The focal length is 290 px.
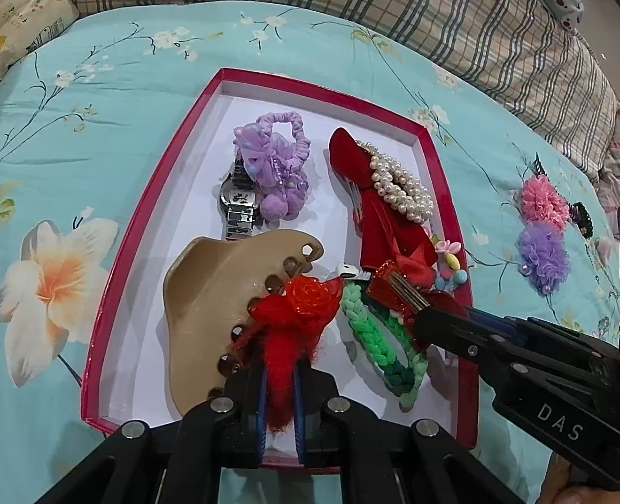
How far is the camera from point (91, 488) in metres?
0.04

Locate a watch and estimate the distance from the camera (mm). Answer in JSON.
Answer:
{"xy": [239, 200], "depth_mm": 161}

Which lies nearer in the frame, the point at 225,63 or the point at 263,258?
the point at 263,258

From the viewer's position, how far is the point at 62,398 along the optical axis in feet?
0.28

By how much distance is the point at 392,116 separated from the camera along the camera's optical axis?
0.801 feet

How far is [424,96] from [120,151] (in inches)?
13.33

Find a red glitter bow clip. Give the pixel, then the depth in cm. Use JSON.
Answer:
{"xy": [401, 285], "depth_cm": 14.4}

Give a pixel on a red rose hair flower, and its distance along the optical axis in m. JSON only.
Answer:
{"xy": [297, 305], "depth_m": 0.109}

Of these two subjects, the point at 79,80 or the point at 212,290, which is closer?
the point at 212,290

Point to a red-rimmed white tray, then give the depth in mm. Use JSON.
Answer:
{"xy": [118, 267], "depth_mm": 111}

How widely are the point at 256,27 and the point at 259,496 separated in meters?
0.41

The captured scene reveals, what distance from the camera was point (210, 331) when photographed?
107 millimetres

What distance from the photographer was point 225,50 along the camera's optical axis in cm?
23.8

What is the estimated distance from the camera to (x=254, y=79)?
0.22 meters

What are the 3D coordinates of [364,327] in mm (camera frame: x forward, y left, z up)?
(146, -29, -39)

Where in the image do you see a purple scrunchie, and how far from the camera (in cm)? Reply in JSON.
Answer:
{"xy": [273, 162], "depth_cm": 16.4}

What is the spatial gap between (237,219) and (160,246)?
0.151ft

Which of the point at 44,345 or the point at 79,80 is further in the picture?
the point at 79,80

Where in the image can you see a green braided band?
[382, 345]

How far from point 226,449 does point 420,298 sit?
0.375ft

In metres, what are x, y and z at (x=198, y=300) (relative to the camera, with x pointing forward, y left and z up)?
(0.111, 0.045, -0.019)

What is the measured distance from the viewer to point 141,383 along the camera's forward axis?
0.11 metres

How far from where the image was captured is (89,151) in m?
0.16
